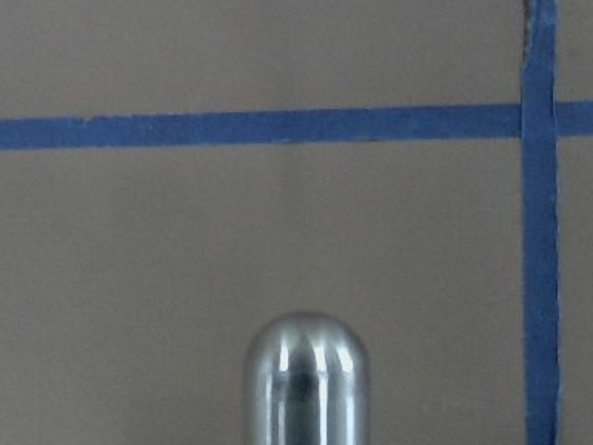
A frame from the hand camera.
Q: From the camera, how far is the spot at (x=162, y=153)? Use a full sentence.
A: The spot at (x=162, y=153) lies at roughly 21.4 centimetres from the camera.
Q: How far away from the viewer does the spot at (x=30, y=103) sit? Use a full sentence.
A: Measured from the camera, the spot at (x=30, y=103) is 21.7 centimetres away.
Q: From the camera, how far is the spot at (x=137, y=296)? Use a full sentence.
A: The spot at (x=137, y=296) lies at roughly 21.4 centimetres from the camera.
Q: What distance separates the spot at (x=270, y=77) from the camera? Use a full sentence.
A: The estimated depth of the spot at (x=270, y=77) from the camera is 21.2 centimetres.
